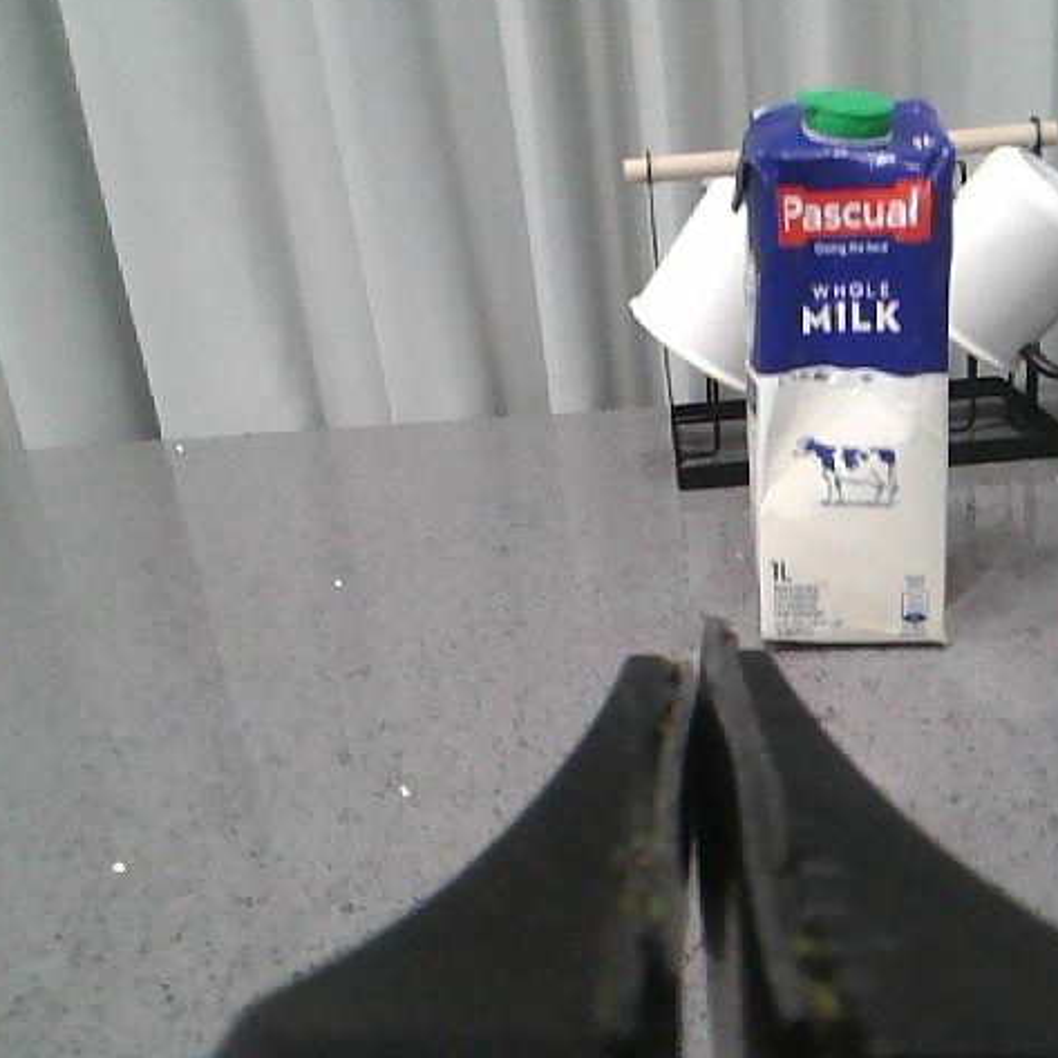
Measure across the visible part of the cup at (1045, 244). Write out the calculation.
True size ≈ 10.8 cm
Opposite edges: (1039, 369), (1049, 166)
Size in pixels = √((1049 − 1039)² + (369 − 166)²) = 203 px
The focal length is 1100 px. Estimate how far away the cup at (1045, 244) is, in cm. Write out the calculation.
Distance from the camera = focal length × true size / size in pixels = 1100 × 10.8 / 203 = 58.5 cm
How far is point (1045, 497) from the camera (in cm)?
57.4
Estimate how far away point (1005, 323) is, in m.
0.581
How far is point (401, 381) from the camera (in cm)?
79.4
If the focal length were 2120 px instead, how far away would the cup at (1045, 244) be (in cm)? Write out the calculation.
Distance from the camera = focal length × true size / size in pixels = 2120 × 10.8 / 203 = 112.8 cm
